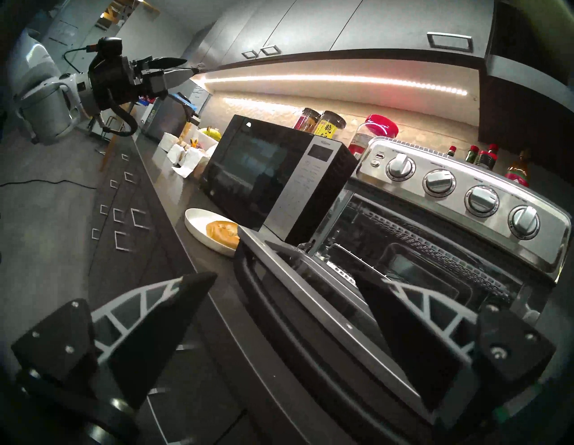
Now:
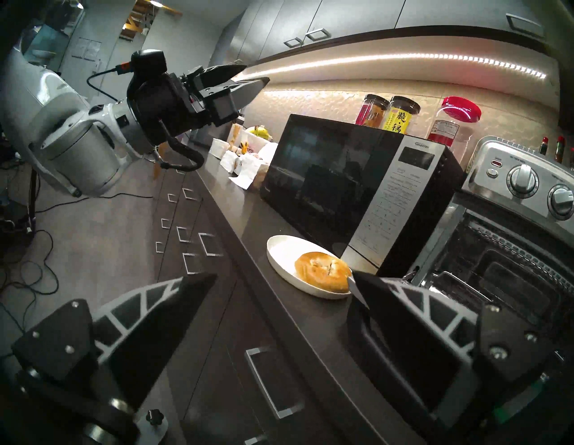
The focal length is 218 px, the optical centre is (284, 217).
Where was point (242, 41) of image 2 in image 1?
[208, 47]
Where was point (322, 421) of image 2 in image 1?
[202, 346]
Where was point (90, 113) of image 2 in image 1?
[60, 78]
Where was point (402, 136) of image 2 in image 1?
[313, 136]
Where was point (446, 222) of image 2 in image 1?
[338, 205]
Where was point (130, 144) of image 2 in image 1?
[82, 105]
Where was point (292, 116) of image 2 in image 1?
[235, 116]
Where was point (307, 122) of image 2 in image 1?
[246, 122]
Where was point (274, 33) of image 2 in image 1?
[236, 44]
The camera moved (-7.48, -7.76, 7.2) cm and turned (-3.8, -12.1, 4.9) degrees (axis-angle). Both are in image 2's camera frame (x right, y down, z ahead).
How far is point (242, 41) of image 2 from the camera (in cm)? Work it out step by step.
In image 1: (208, 47)
Lens distortion: too large to triangulate
Depth ~ 148.6 cm
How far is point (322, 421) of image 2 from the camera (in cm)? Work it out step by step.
In image 1: (202, 346)
Lens distortion: too large to triangulate
Depth ~ 20.4 cm
